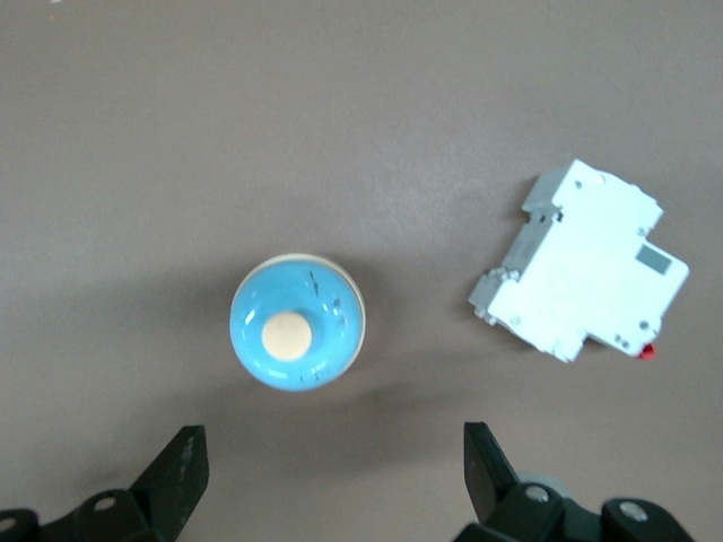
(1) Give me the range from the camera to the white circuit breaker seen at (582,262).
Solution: About 180 millimeters.
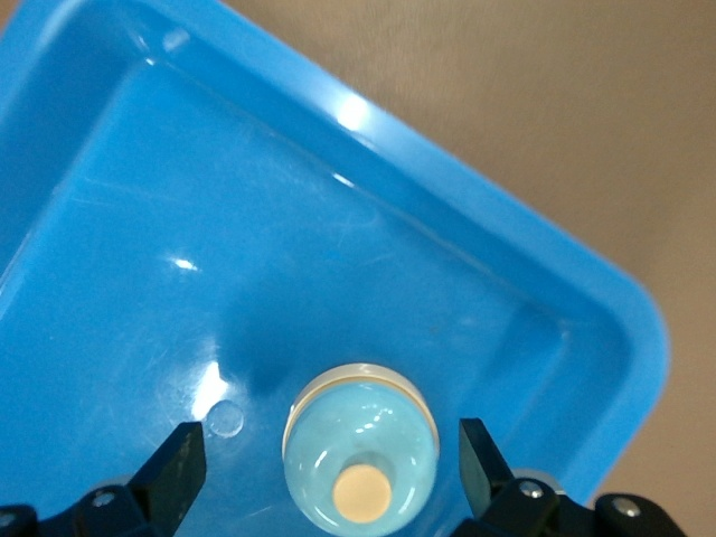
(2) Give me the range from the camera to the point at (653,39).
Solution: About 184 millimeters.
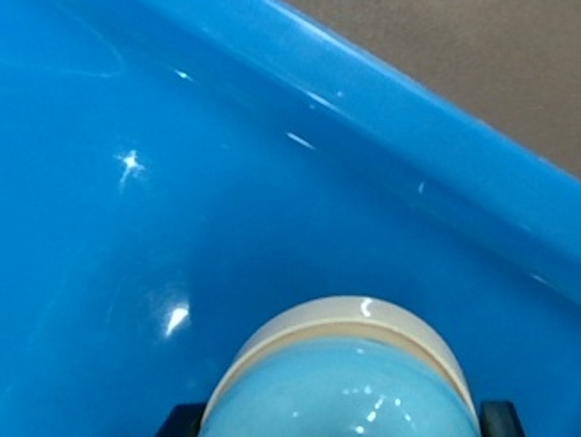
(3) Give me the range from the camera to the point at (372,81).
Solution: About 138 millimeters.
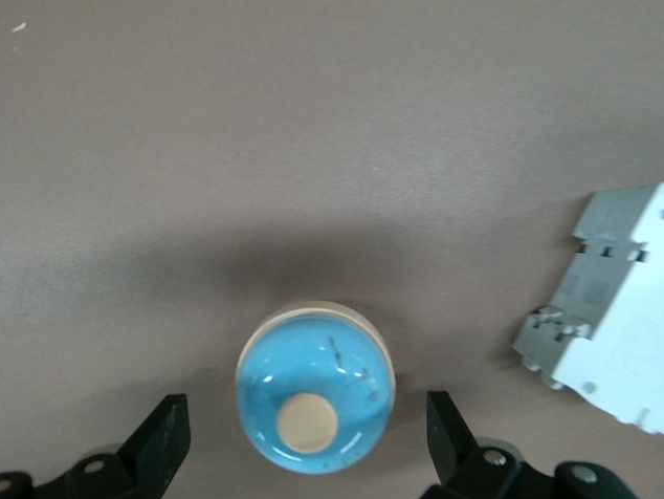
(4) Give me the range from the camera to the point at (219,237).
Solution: About 169 millimeters.
